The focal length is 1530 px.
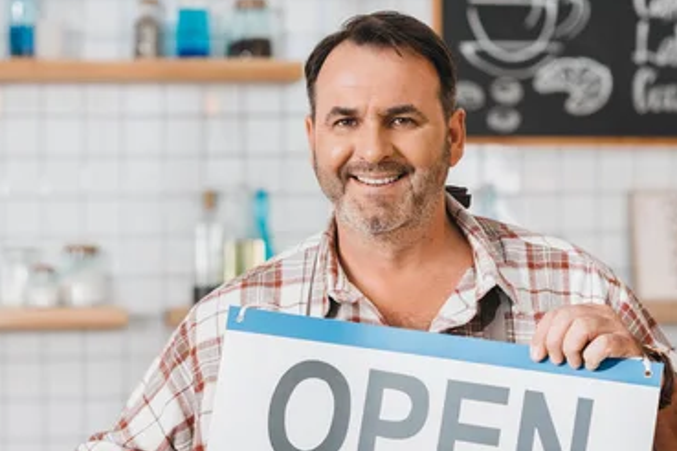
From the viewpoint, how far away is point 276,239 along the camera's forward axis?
3.91 m

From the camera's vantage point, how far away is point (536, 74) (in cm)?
397

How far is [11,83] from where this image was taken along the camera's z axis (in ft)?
12.6

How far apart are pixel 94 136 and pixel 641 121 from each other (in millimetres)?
1414

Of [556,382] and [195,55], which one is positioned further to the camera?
[195,55]

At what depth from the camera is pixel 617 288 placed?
6.51 feet

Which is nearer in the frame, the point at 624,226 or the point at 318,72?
the point at 318,72

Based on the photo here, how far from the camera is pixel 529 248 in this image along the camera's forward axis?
2.04m

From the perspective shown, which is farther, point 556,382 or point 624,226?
point 624,226

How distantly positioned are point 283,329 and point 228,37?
2104 millimetres

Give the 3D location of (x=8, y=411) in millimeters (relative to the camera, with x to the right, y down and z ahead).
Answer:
(-831, 469, 3822)

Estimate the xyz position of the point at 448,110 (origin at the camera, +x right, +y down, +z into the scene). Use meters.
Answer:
(0.14, -0.15, 2.01)

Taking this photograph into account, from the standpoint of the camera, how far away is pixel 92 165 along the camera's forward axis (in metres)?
3.87

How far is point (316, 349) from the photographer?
1857 millimetres

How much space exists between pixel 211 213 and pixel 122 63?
449 millimetres

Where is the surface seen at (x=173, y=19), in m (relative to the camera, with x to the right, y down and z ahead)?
(-0.42, -0.53, 3.89)

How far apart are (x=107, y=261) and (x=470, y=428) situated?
85.9 inches

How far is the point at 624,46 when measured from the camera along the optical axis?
4.01 metres

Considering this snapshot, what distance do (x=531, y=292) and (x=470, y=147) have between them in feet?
6.61

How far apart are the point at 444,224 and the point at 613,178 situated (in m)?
2.04

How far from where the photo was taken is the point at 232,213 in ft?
12.7
